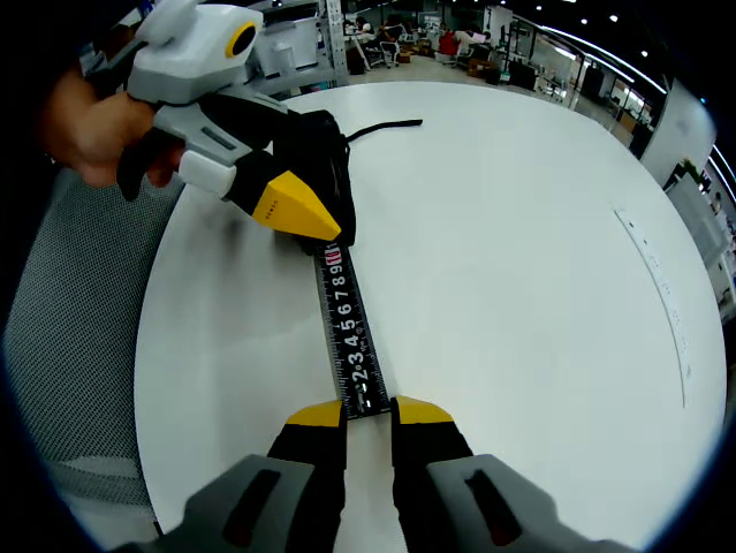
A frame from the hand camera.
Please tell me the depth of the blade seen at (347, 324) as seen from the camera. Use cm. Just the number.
13.0
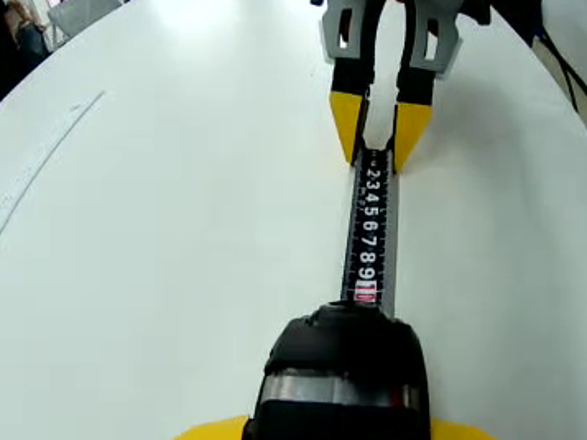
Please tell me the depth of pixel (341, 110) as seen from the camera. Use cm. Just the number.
20.9
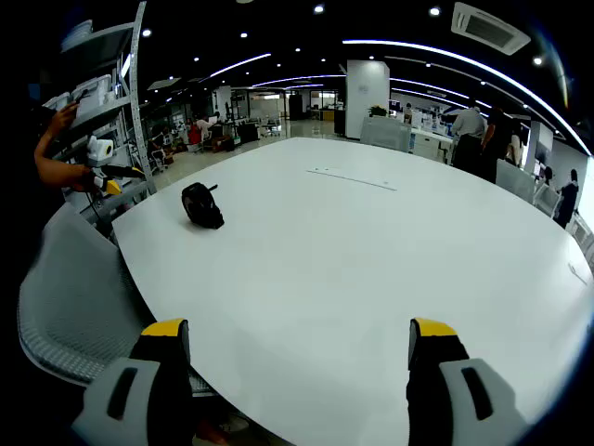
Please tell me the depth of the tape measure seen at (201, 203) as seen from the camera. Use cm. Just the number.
34.7
